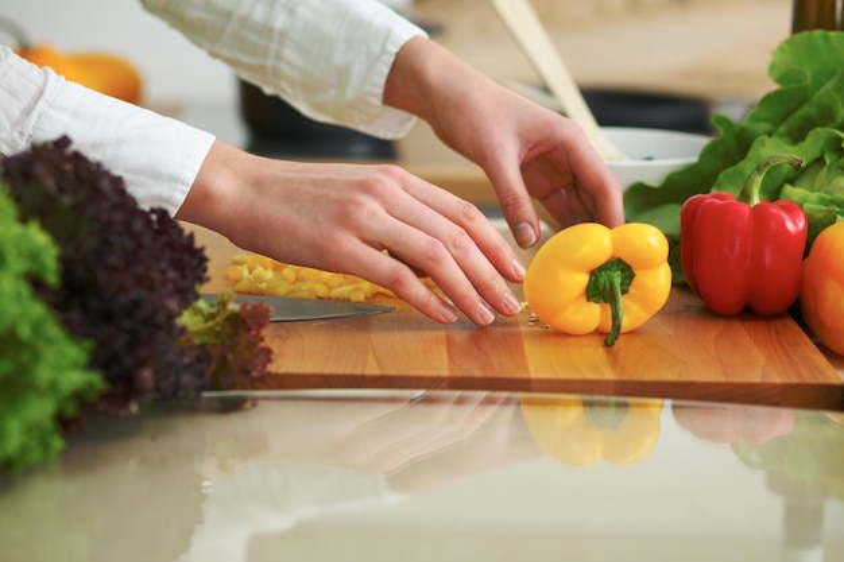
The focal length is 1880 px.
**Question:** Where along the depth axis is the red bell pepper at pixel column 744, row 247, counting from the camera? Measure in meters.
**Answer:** 1.321 m

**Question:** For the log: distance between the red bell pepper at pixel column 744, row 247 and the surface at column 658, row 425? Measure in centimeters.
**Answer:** 24.1 cm

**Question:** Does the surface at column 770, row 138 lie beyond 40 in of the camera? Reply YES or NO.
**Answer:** YES

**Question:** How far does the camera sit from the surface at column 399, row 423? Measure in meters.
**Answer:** 1.125 m

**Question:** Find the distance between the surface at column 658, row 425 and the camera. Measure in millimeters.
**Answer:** 1124 mm

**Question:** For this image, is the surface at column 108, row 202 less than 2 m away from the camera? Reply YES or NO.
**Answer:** YES

